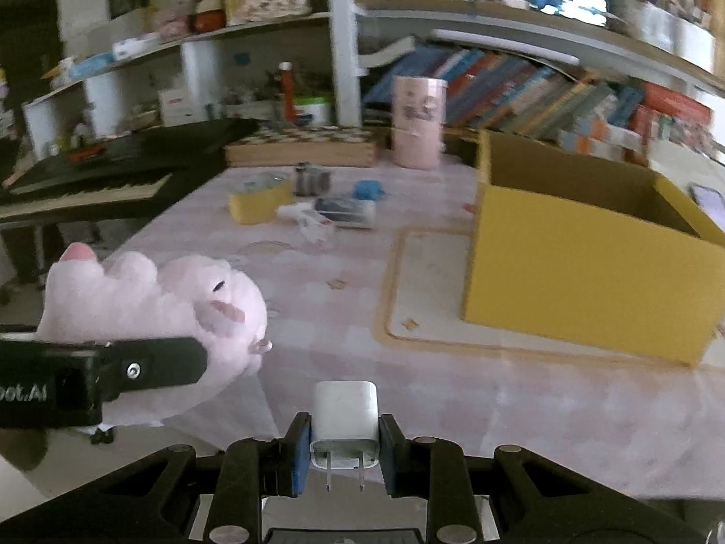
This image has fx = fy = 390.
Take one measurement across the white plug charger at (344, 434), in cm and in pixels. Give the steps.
Actual size: about 3.0 cm
Edge pixels: (344, 381), (344, 469)
Apparent size = 469 - 381 = 88 px
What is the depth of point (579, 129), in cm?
62.2
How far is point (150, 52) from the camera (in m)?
0.723
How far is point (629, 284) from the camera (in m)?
0.230
